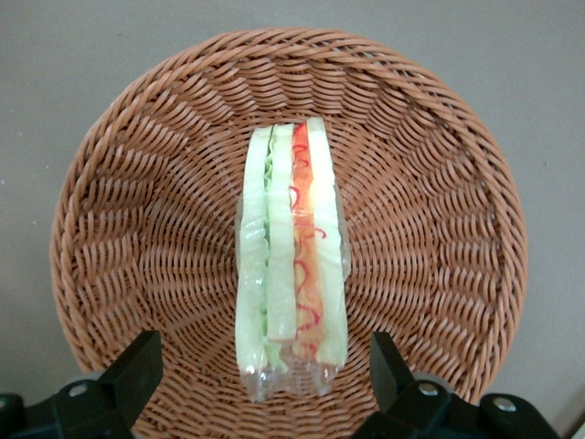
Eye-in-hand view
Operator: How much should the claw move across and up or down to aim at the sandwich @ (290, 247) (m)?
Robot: right: 0.010; up: 0.040
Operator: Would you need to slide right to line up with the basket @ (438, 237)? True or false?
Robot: true
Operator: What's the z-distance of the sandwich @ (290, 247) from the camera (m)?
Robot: 0.168
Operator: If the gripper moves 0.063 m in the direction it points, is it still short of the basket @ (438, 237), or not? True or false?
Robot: true
